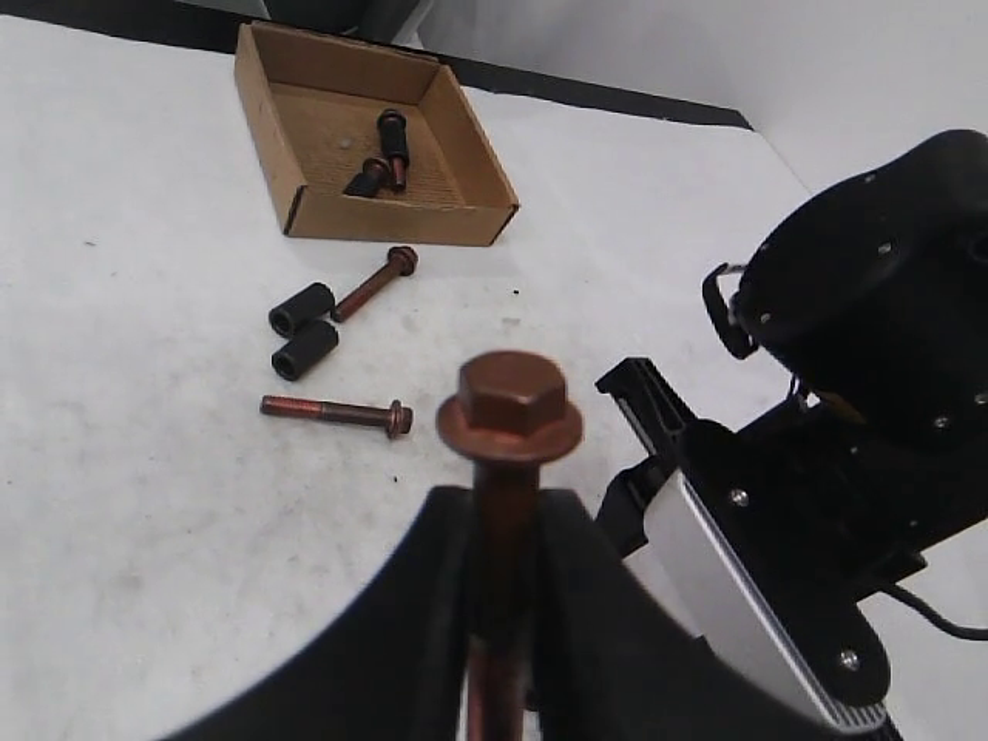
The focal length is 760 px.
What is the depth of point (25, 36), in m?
0.463
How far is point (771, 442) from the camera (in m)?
0.247
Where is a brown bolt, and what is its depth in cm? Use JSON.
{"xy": [392, 420], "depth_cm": 38.4}
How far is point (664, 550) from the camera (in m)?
0.196
